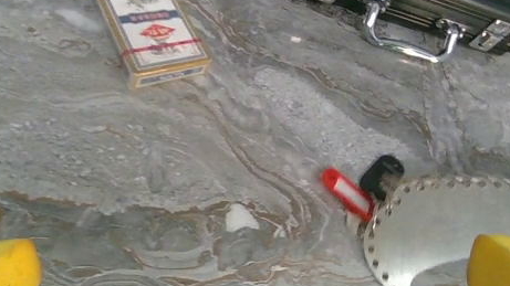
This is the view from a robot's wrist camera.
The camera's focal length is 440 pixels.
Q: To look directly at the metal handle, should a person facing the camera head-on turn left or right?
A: left
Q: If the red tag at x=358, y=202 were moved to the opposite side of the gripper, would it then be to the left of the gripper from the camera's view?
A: yes
